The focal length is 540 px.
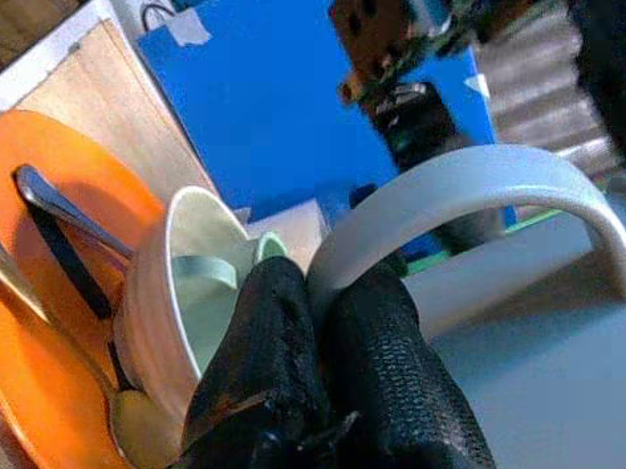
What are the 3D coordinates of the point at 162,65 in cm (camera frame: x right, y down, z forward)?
(-13.9, -15.6, 48.4)

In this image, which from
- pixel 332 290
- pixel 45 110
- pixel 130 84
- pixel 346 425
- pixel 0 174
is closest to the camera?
pixel 346 425

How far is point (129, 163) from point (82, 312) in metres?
0.146

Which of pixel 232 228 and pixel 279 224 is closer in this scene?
pixel 232 228

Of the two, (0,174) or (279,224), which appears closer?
(0,174)

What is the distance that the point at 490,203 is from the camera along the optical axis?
0.075m

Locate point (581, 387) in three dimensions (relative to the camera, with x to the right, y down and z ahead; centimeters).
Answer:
(4.4, 2.5, 9.3)

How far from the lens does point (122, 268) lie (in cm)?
30.7

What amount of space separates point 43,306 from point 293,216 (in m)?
0.304

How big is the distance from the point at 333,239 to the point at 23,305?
18.5cm

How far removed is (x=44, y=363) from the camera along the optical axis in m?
0.219

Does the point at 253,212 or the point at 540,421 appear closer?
the point at 540,421

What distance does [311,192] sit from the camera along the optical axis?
553 mm

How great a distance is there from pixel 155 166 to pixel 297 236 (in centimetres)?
14.3

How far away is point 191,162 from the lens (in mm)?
501

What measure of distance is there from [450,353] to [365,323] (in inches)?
1.61

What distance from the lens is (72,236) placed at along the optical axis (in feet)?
0.905

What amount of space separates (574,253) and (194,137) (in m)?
0.451

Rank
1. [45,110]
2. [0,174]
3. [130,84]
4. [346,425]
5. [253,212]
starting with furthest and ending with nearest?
1. [253,212]
2. [130,84]
3. [45,110]
4. [0,174]
5. [346,425]

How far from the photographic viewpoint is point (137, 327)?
0.835ft

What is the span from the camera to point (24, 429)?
193mm

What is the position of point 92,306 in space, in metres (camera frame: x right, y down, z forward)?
(-0.114, 0.037, 0.269)

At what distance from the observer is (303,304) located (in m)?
0.078
